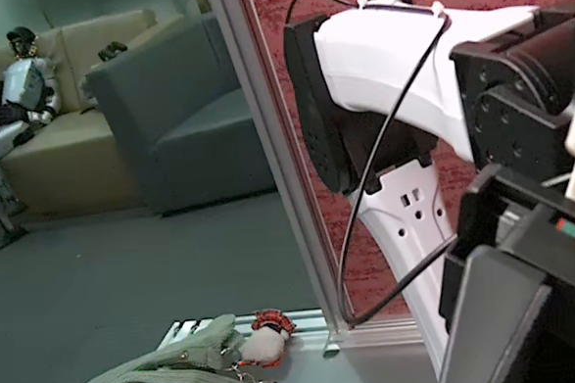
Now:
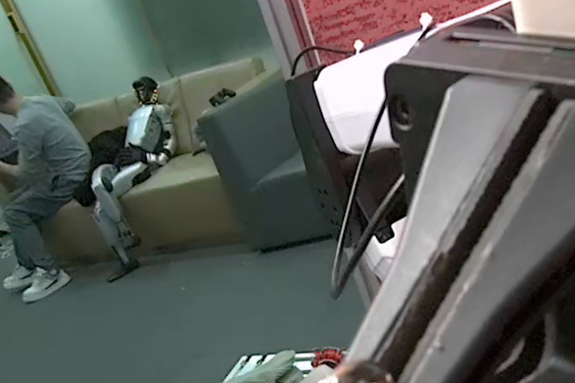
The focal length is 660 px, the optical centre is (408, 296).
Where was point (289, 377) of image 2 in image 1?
[233, 340]
